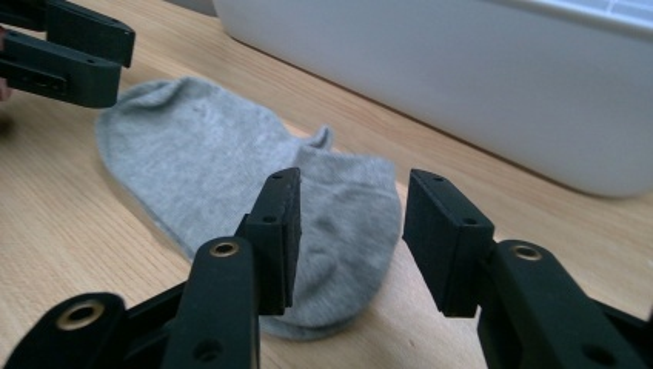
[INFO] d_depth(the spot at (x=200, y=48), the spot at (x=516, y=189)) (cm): 8.9
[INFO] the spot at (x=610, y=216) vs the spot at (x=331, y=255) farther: spot at (x=610, y=216)
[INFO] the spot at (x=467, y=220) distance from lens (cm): 7.4
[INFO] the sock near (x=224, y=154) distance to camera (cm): 17.5
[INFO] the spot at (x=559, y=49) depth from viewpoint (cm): 12.1
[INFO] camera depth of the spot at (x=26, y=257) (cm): 14.7
